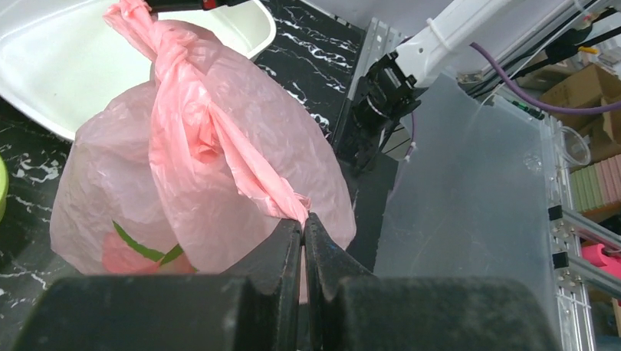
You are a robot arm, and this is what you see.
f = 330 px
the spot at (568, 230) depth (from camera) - 0.707 m.
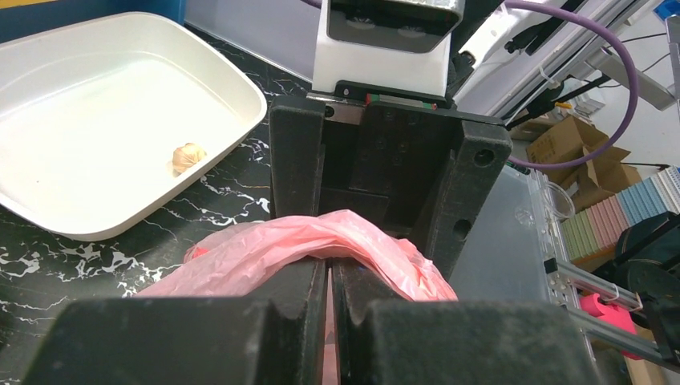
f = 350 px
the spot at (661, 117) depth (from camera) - 2.321 m.
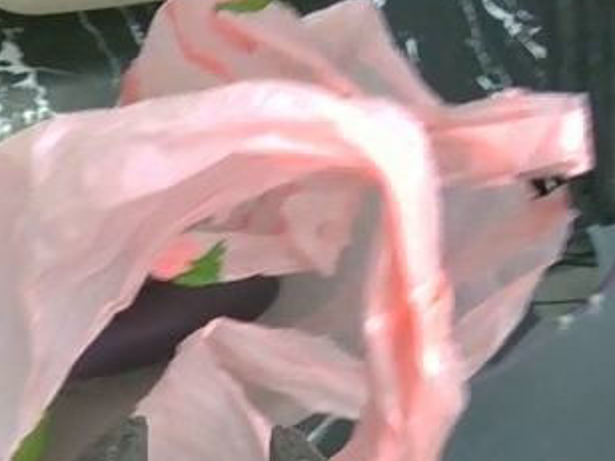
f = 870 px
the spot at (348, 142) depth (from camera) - 0.149 m.
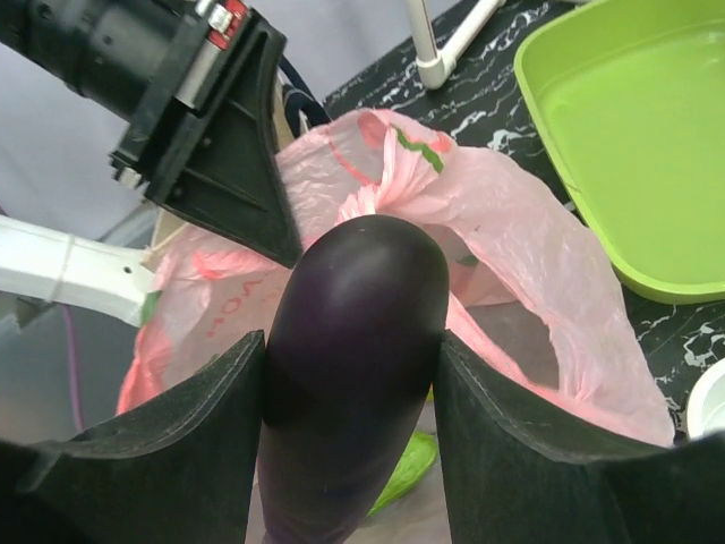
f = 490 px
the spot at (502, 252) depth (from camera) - 0.253 m.
